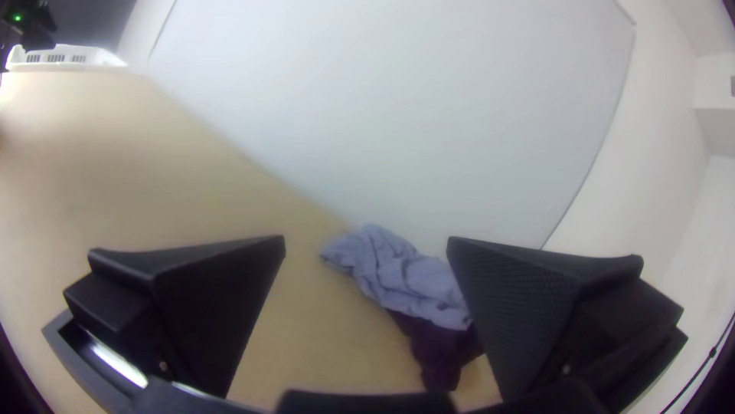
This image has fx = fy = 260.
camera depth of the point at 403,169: 0.741 m.
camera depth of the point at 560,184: 0.673 m.
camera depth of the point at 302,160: 0.782 m.
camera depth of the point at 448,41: 0.661 m.
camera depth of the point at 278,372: 0.196 m.
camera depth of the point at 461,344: 0.278 m.
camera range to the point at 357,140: 0.746 m.
